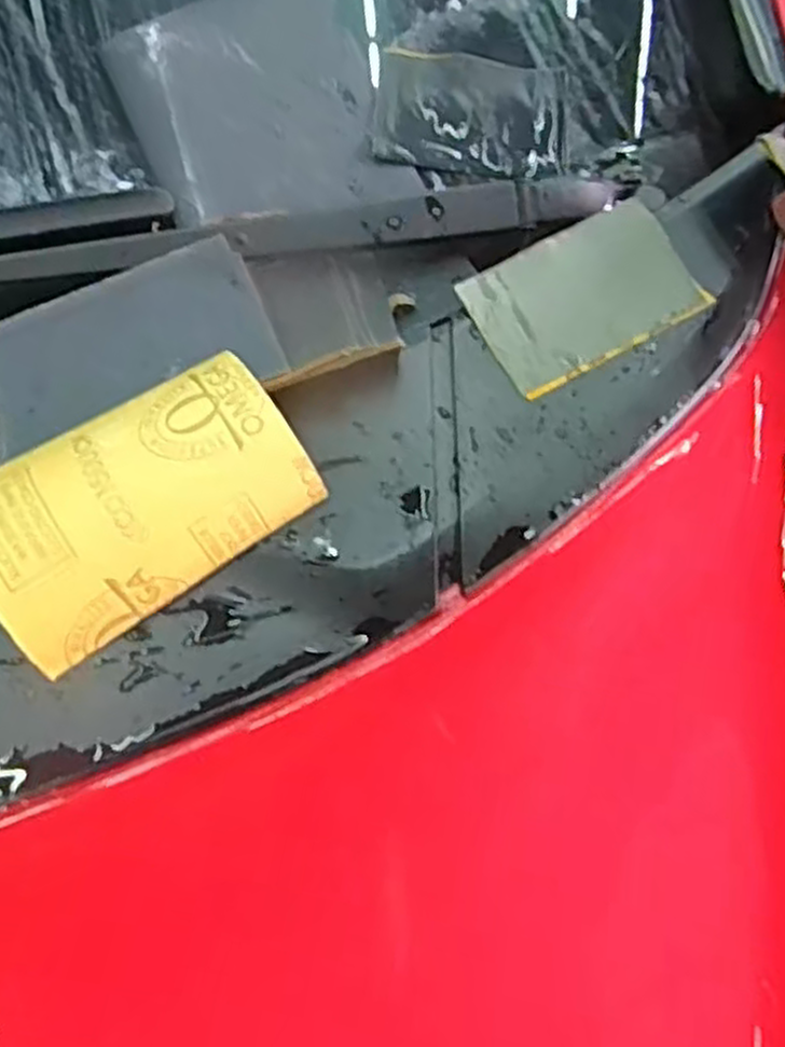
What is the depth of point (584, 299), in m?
0.441
